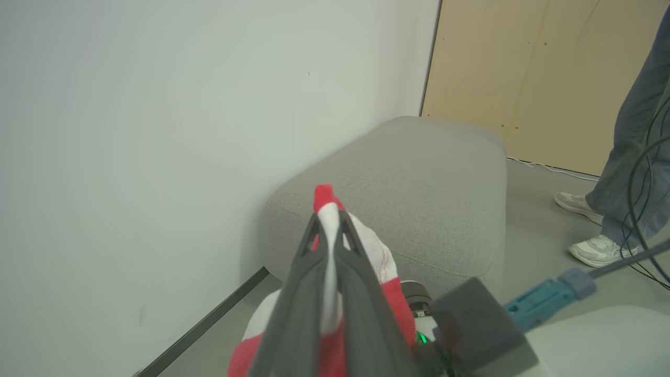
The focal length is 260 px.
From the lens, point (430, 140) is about 92 cm away.
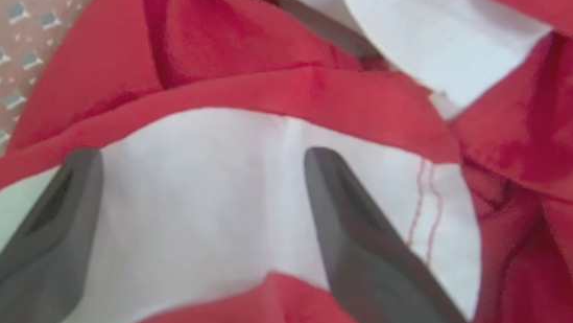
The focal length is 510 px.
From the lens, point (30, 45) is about 11 cm away.
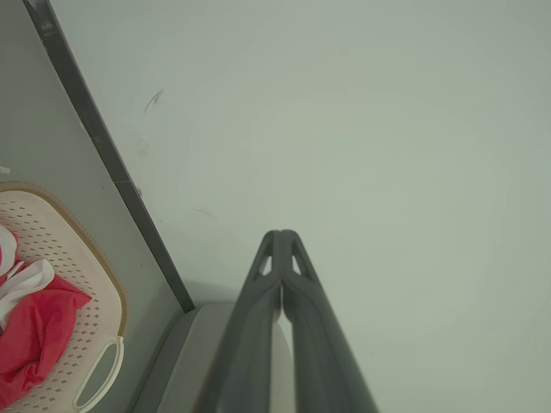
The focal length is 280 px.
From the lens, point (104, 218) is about 60 cm away.
